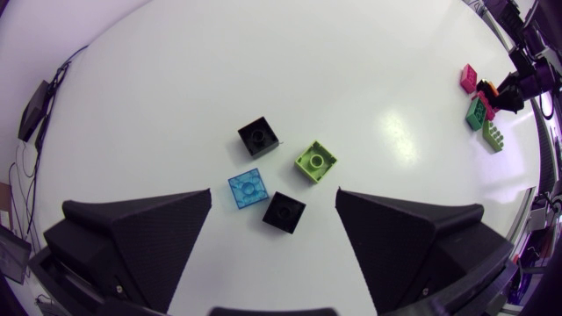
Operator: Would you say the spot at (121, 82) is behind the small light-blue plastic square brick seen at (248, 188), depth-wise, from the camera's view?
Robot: yes
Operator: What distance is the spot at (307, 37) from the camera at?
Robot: approx. 26.9 centimeters
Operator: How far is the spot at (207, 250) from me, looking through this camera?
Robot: approx. 18.9 centimeters
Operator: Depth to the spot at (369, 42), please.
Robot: approx. 26.2 centimeters
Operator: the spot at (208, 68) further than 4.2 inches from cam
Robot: yes
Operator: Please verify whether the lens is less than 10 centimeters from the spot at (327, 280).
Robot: no
